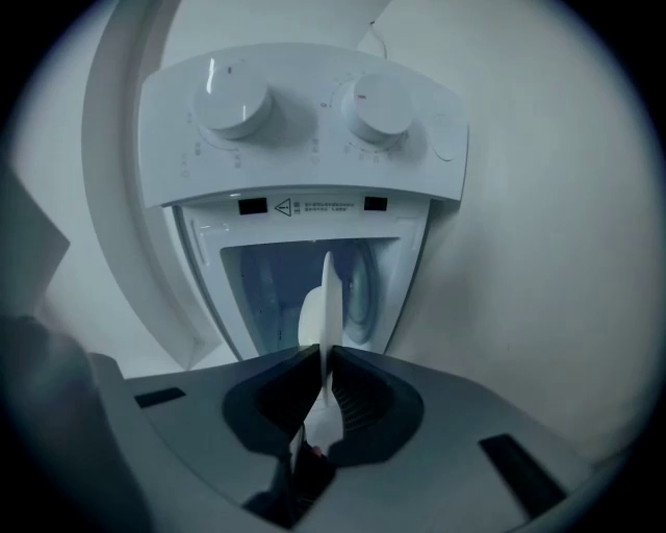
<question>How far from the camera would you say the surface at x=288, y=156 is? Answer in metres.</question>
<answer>Looks like 0.073 metres.</answer>
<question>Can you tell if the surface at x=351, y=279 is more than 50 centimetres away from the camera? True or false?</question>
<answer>False</answer>
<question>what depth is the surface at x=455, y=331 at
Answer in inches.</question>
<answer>Estimated at 5.6 inches.</answer>
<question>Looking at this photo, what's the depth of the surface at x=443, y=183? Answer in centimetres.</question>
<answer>Approximately 10.7 centimetres.</answer>
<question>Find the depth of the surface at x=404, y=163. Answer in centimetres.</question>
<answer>About 9.2 centimetres from the camera.</answer>
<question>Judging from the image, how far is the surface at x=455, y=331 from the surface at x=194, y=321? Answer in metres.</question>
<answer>Close to 0.832 metres.</answer>
